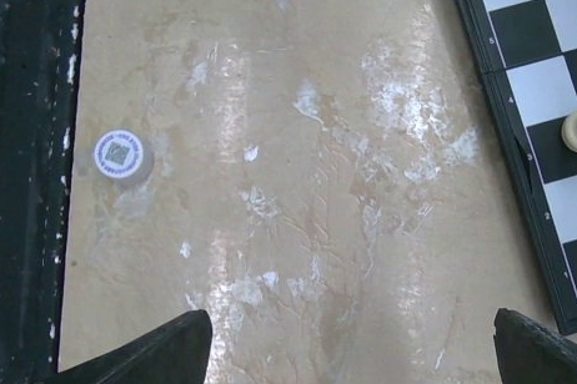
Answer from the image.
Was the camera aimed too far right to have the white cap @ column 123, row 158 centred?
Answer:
yes
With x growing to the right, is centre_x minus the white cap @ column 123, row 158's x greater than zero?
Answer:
yes
